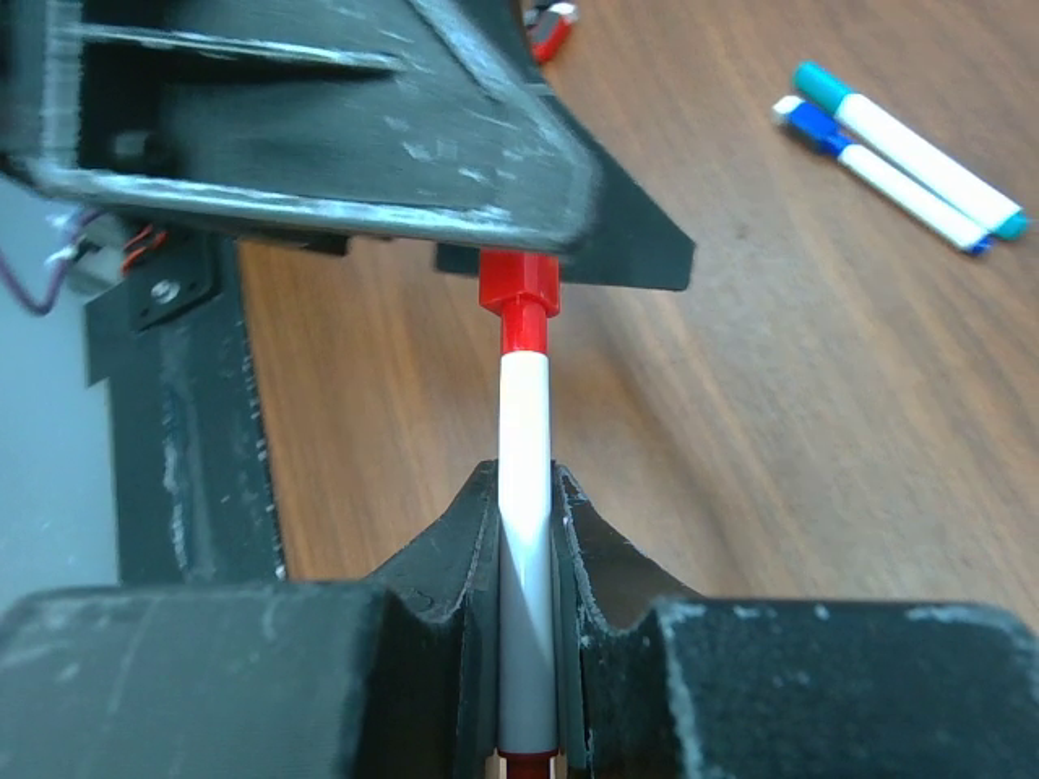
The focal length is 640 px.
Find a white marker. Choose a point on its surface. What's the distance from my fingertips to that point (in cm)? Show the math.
Where the fingertips would meet: at (526, 476), depth ≈ 14.9 cm
White marker: at (814, 125), depth ≈ 28.5 cm
Forward = object depth - fingertip depth = 28.5 - 14.9 = 13.6 cm
Right of the fingertips ≈ 12.8 cm
Down from the fingertips ≈ -14.1 cm
Total distance = sqrt(forward^2 + right^2 + down^2) = sqrt(13.6^2 + 12.8^2 + (-14.1)^2) = 23.4 cm
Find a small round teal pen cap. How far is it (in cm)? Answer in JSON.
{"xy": [814, 81], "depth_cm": 29.4}
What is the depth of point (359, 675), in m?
0.038
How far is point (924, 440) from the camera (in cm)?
25.0
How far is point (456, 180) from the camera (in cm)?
8.6
